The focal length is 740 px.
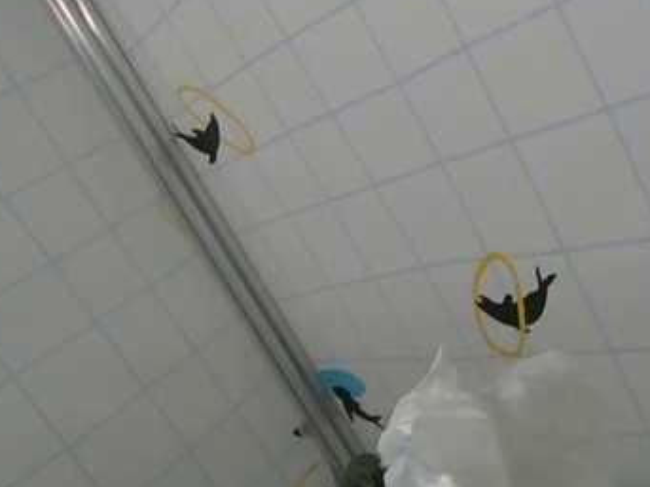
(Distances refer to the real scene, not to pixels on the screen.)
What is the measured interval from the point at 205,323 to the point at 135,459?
0.521 feet

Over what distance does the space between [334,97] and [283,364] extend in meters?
0.364

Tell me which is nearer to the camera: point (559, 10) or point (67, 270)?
point (559, 10)

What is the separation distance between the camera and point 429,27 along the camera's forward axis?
51.6 centimetres

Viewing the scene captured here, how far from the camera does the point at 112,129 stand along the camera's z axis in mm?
808

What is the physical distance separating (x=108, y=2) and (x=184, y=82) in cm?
12.0

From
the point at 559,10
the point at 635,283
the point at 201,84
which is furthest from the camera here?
the point at 201,84

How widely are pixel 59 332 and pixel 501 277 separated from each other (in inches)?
17.21

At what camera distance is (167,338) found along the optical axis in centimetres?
81.3

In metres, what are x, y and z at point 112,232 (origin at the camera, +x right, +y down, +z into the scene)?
(-0.222, -0.012, 0.793)

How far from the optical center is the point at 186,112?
783 mm

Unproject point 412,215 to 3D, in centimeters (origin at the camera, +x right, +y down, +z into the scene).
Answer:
(7.5, -2.4, 63.0)

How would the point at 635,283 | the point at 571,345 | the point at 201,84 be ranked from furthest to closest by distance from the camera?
the point at 201,84 > the point at 571,345 > the point at 635,283

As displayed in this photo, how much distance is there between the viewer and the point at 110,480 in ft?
2.491

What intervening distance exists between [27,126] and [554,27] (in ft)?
1.762

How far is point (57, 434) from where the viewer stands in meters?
0.736

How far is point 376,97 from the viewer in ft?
1.924

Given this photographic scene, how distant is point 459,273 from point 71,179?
0.414 meters

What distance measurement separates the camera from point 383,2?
53.3 cm

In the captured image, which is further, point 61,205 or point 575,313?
point 61,205

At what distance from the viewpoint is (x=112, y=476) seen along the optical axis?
759 mm

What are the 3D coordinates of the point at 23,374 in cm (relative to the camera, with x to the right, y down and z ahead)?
(-28.6, 12.4, 72.7)
